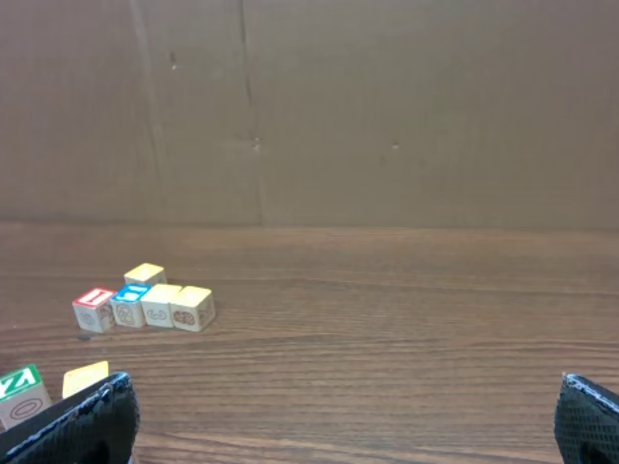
Prompt: Which side border of the image, left or right, has more space between it and the pale yellow cube at (147, 274)?
Response: Right.

Prompt: With the camera turning rightward, would whatever is at the centre of the current view leave the shot later or earlier than the pale yellow cube at (147, 274)?
Response: Later.

Prompt: Is it true that the pale yellow cube at (147, 274) is closer to the camera than the whitish block at (19, 392)?
Response: No.

